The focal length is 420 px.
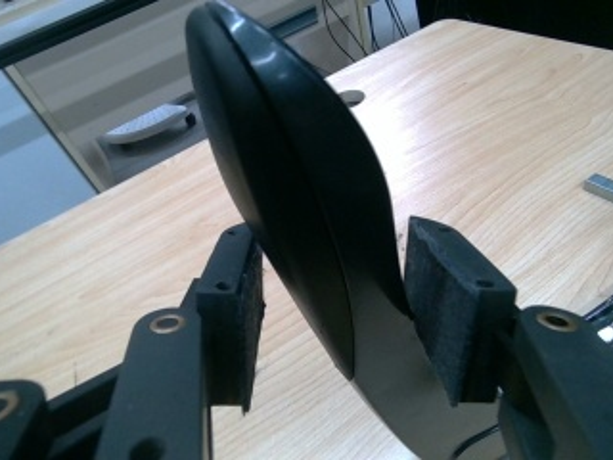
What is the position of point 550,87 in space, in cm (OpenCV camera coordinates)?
(26.8, -15.7, 46.3)

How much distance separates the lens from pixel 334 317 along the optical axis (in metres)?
0.084

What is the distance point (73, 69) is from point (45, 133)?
21.7cm

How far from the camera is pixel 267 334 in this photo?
326 mm

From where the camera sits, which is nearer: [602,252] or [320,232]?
[320,232]

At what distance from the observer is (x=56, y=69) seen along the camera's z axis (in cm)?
123.6

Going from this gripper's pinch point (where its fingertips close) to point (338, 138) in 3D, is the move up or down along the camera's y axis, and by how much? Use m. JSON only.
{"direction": "up", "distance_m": 0.022}

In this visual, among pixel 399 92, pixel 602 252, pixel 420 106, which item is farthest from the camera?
pixel 399 92

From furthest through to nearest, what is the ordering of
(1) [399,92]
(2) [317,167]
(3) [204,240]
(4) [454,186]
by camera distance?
(1) [399,92] > (3) [204,240] > (4) [454,186] > (2) [317,167]

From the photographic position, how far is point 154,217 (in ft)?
1.567

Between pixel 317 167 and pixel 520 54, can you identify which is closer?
pixel 317 167

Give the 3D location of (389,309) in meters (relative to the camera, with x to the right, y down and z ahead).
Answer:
(0.017, 0.016, 0.087)

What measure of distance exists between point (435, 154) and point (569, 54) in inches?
9.16

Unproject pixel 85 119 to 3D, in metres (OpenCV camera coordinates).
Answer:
(-0.741, -0.368, 1.358)

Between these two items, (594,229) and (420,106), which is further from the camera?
(420,106)

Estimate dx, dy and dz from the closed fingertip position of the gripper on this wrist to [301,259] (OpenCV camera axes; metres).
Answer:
(-0.006, -0.002, -0.038)

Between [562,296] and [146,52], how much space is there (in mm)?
1427

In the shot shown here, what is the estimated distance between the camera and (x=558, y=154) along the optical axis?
0.387 meters

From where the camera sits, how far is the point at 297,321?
328 mm

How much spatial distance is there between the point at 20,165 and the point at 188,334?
150.4cm

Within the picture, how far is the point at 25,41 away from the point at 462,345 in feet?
3.775

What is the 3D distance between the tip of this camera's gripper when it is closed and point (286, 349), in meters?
0.216

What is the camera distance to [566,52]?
0.505 m

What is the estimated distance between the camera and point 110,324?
374mm

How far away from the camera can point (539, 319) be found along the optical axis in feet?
0.225

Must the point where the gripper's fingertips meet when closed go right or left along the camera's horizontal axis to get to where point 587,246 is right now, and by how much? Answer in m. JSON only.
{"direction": "right", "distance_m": 0.201}

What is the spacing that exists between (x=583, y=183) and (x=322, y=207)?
14.47 inches
